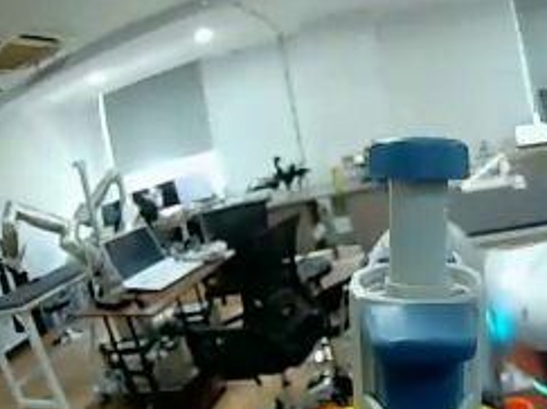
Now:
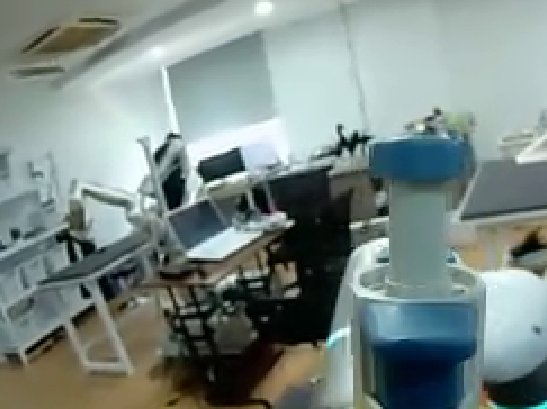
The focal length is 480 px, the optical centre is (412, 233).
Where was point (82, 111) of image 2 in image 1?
[17, 135]
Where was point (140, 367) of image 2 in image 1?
[76, 405]
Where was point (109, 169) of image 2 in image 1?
[42, 199]
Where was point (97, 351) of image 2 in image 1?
[32, 388]
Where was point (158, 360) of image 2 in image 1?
[95, 398]
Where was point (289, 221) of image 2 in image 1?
[229, 250]
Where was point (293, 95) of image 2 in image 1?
[229, 127]
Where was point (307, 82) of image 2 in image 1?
[244, 113]
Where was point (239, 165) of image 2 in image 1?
[173, 198]
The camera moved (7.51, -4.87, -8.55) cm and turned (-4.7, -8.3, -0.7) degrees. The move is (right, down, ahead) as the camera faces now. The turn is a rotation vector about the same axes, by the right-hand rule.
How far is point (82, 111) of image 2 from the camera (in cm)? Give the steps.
In image 1: (17, 135)
Lens distortion: too large to triangulate
Depth by eye ≈ 450.1 cm
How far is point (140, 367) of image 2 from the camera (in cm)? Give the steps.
In image 1: (76, 405)
Lens distortion: too large to triangulate
Depth by eye ≈ 280.4 cm
